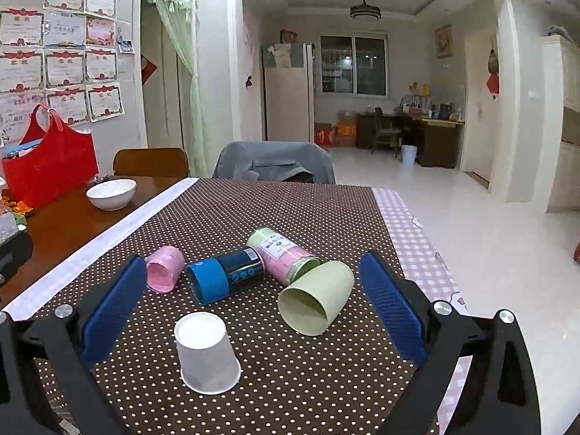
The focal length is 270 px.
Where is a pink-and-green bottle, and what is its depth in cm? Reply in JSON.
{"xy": [282, 256], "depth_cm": 40.1}
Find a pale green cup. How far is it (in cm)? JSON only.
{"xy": [316, 296], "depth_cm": 29.0}
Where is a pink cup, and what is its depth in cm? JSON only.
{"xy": [164, 268], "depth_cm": 42.0}
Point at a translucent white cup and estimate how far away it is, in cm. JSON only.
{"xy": [206, 352], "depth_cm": 21.4}
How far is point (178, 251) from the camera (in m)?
0.442
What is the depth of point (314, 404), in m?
0.208
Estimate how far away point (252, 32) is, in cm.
302.0
